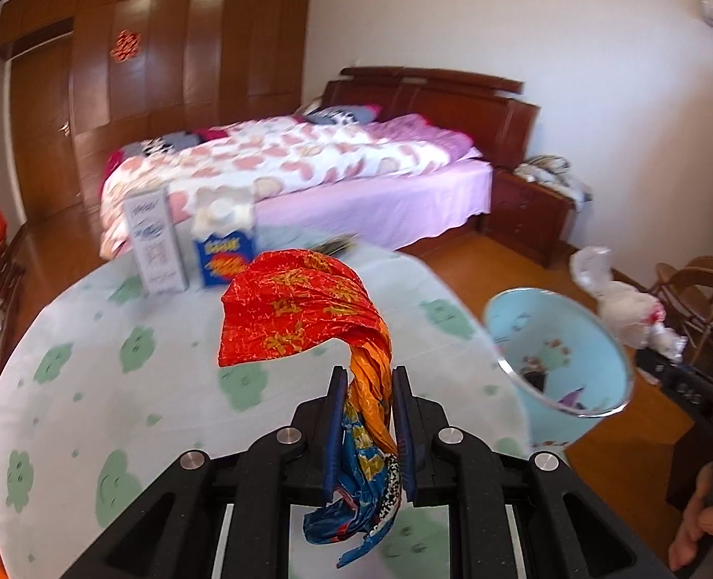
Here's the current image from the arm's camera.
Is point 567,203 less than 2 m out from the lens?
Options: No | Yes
Yes

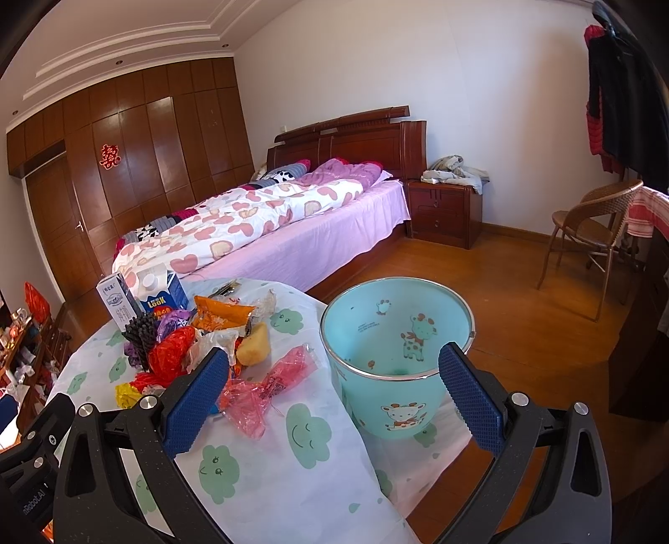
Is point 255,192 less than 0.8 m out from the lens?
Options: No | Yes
No

